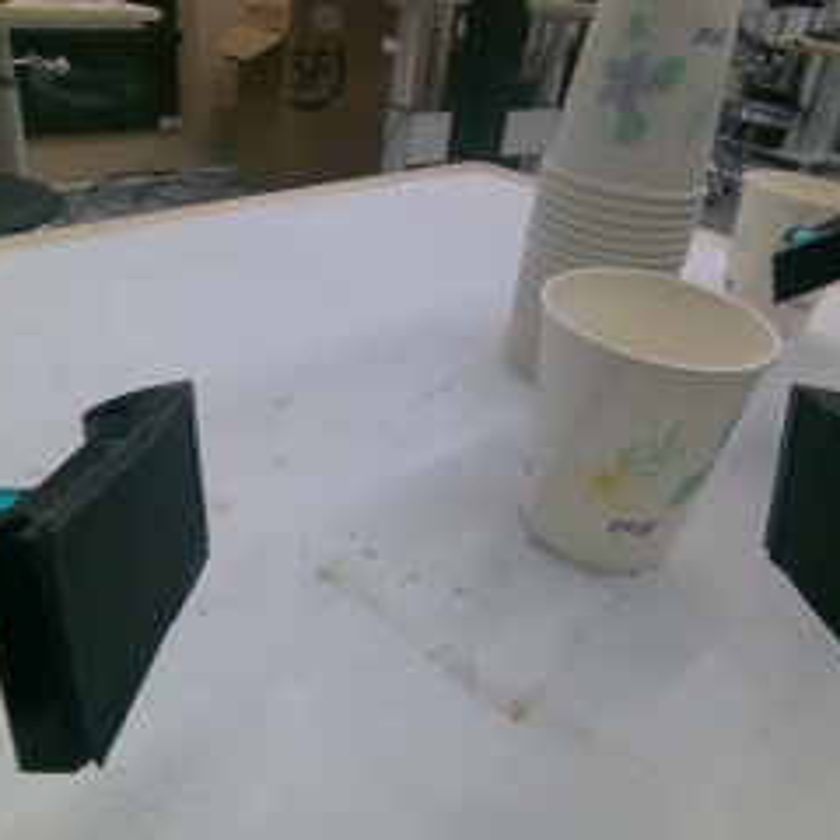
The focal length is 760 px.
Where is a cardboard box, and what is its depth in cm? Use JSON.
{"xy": [302, 43], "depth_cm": 245.2}
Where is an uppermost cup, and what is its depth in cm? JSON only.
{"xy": [638, 117], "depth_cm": 29.4}
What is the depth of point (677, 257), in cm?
32.7
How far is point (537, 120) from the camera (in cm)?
272.9
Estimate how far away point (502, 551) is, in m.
0.251
